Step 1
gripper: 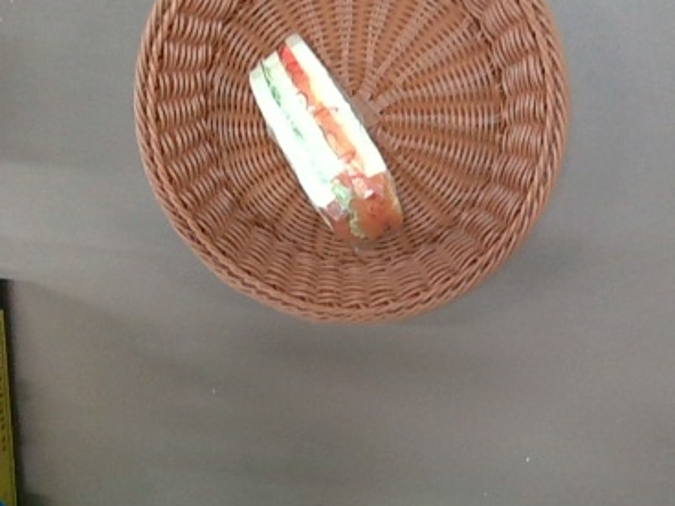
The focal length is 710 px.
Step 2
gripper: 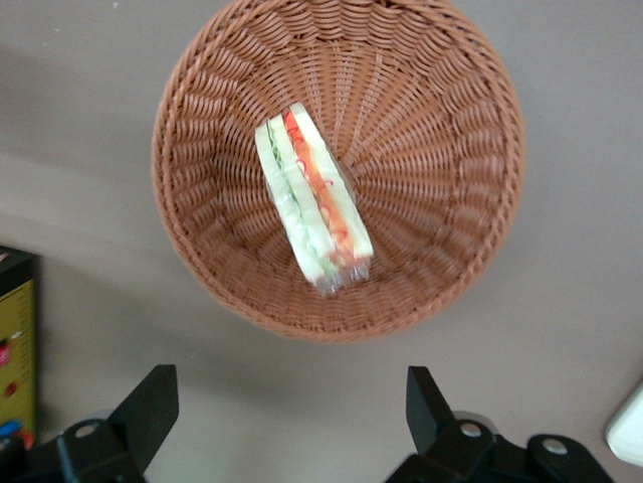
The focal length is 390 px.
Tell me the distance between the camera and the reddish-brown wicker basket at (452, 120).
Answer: roughly 13.0 inches
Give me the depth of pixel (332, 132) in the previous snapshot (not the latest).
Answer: roughly 17.4 inches
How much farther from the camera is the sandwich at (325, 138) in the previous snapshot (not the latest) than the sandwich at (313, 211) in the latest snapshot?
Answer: 7.1 inches
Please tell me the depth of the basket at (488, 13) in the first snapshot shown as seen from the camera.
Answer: roughly 19.3 inches
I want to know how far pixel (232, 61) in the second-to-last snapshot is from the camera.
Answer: roughly 21.0 inches
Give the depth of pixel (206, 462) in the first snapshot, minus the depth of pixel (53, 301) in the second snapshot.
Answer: 8.3 inches
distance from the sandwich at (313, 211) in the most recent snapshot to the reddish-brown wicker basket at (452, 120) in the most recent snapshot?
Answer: roughly 6.2 inches
